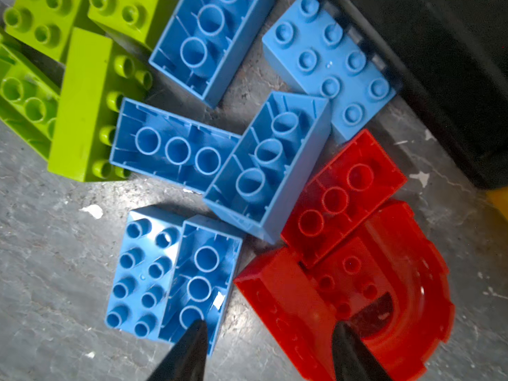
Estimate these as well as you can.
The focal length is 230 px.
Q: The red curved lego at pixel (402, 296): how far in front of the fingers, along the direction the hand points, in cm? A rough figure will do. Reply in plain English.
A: Projected onto the approach axis, the distance from the fingertips to the red curved lego at pixel (402, 296) comes to 3 cm.
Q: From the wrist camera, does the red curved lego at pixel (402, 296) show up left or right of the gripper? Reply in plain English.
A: The side of the gripper that the red curved lego at pixel (402, 296) is on is the right.
